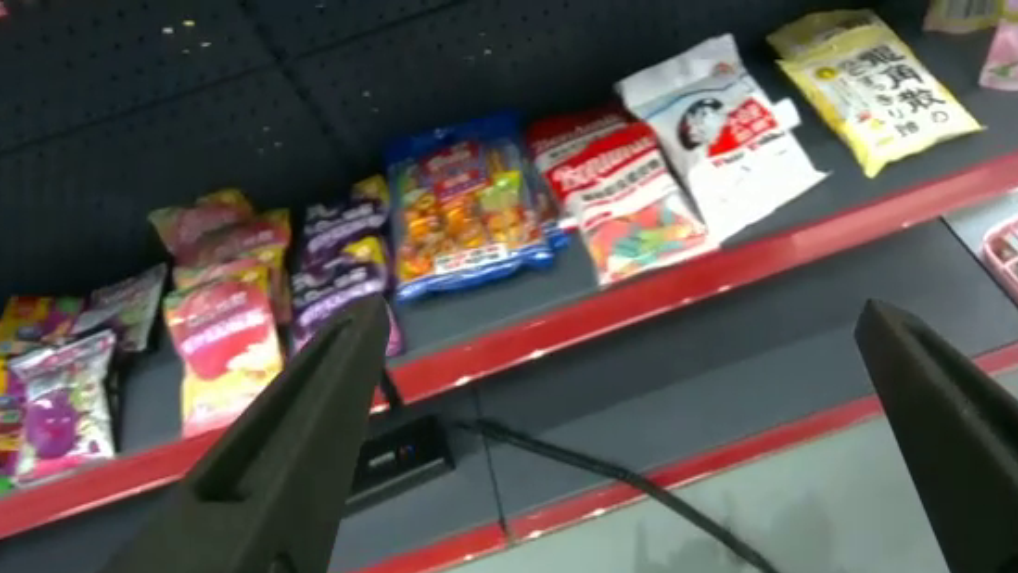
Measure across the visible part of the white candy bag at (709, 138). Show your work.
Real size ≈ 12.9 cm
Endpoints: (671, 163), (769, 99)
Size in the image = √((769 - 671)² + (163 - 99)²) = 117 px
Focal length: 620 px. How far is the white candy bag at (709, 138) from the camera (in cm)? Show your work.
Depth = focal length × real size / size in the image = 620 × 12.9 / 117 = 68.4 cm
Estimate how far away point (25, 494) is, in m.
0.62
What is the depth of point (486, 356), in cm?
62.7
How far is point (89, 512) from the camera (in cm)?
104.2
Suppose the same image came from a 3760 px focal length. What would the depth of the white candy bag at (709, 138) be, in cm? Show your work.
Depth = focal length × real size / size in the image = 3760 × 12.9 / 117 = 414.6 cm
